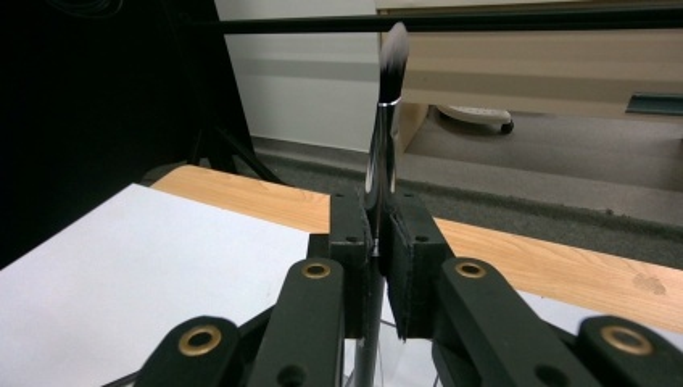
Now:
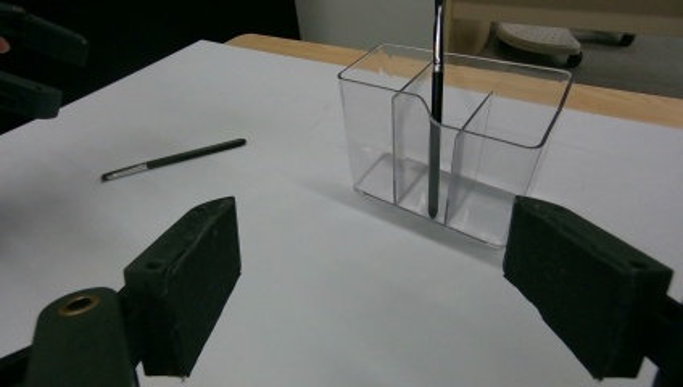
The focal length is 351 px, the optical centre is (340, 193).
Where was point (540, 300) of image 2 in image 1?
on the gripper
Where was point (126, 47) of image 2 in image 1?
[55, 161]
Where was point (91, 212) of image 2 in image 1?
out of view
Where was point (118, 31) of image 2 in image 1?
[45, 146]
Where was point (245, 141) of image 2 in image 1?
hidden
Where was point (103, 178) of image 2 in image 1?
out of view
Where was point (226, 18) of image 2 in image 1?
[168, 115]
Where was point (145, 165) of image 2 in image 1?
out of view
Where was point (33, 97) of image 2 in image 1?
out of view
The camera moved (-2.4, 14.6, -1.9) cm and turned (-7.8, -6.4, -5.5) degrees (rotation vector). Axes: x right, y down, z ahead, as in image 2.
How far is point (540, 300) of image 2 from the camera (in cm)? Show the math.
Match in image 1: it moves with the camera, so can't triangulate
Estimated depth ≈ 8.8 cm
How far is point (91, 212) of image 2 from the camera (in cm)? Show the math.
Match in image 1: out of view, so can't triangulate
Estimated depth ≈ 31.5 cm
